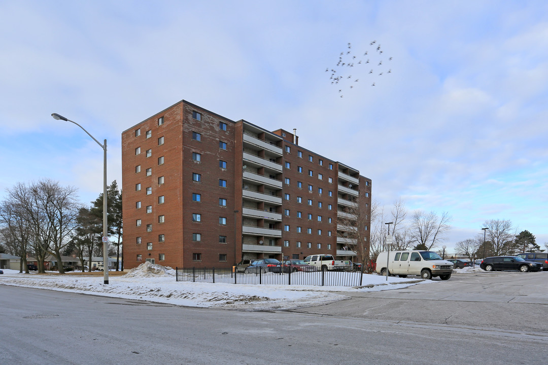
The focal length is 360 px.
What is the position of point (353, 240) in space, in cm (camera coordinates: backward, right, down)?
(-5781, 1285, 926)

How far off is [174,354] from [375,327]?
4737 mm

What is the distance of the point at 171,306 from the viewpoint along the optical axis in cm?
1331

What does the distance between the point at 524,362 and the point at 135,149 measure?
51.4 meters

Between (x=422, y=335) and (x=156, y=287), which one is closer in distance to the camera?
(x=422, y=335)

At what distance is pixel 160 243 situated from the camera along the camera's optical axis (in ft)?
144

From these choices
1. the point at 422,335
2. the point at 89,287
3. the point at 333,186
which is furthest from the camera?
the point at 333,186

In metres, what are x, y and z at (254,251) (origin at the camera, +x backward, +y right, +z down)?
(-50.06, -2.65, 9.64)

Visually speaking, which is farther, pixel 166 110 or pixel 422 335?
pixel 166 110

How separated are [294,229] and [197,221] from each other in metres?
20.9

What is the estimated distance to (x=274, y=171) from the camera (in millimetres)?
56969

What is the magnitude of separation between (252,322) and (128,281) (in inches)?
746

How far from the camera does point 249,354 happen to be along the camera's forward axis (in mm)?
5465

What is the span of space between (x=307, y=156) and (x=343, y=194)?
1568 centimetres

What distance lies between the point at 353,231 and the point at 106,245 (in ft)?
89.8

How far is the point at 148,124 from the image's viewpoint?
4875 centimetres

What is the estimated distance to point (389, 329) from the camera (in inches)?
308

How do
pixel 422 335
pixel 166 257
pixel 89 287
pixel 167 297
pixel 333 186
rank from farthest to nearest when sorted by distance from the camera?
pixel 333 186 → pixel 166 257 → pixel 89 287 → pixel 167 297 → pixel 422 335

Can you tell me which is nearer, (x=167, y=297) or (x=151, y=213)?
(x=167, y=297)

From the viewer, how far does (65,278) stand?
30.8m

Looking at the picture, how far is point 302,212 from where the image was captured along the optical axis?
62.4m

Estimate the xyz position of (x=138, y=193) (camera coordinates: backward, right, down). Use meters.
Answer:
(-48.81, -18.36, 1.48)

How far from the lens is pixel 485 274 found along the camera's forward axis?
3114cm
